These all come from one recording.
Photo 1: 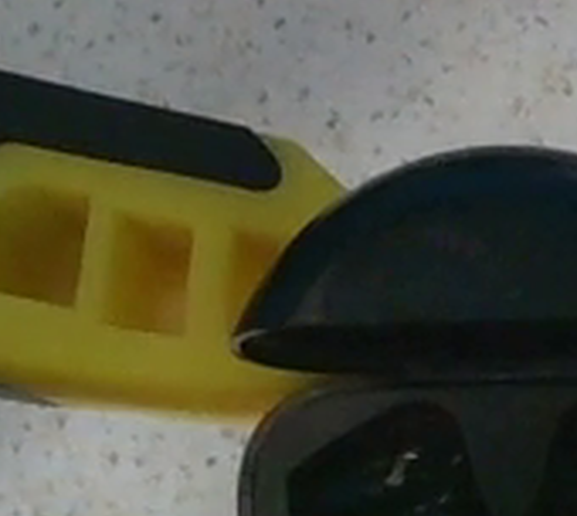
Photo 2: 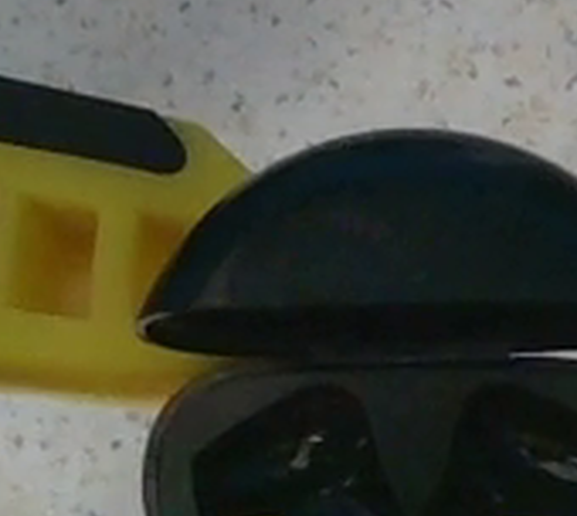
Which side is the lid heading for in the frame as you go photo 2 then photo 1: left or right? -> right
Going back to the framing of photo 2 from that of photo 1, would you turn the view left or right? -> right
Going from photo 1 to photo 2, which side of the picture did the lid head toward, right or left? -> left
